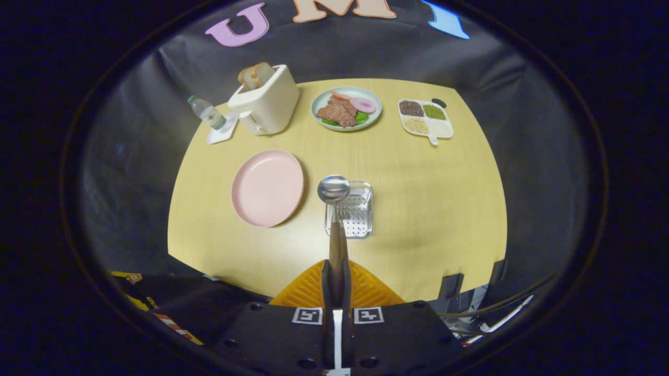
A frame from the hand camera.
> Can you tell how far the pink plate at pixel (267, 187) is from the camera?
roughly 40.6 cm
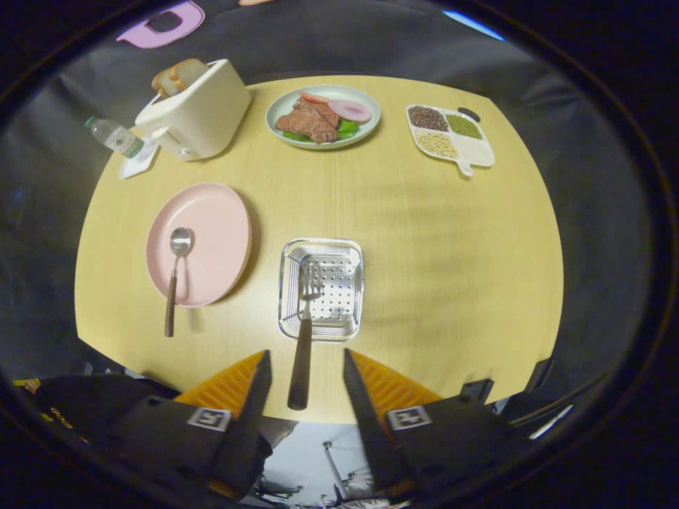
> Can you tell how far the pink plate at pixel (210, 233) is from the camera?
roughly 32.4 cm
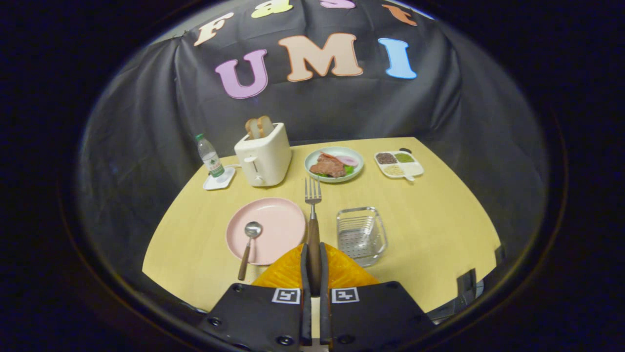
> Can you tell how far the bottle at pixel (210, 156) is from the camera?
roughly 49.8 cm
